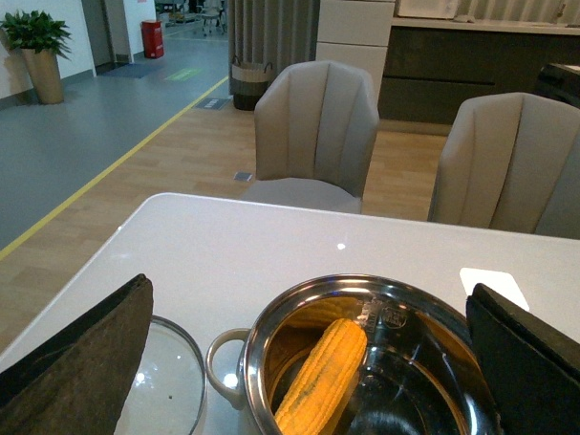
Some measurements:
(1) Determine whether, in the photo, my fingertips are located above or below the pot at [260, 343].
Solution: above
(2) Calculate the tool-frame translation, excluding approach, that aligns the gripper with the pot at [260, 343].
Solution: left by 0.8 in; down by 8.4 in
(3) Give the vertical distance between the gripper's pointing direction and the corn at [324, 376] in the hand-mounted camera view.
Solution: down by 10.0 in
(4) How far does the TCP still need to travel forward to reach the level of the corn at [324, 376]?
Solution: 6.4 in
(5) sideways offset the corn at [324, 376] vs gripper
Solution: right by 1.6 in
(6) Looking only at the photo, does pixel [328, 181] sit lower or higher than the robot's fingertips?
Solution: higher
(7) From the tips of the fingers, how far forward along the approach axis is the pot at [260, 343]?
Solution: 6.6 in
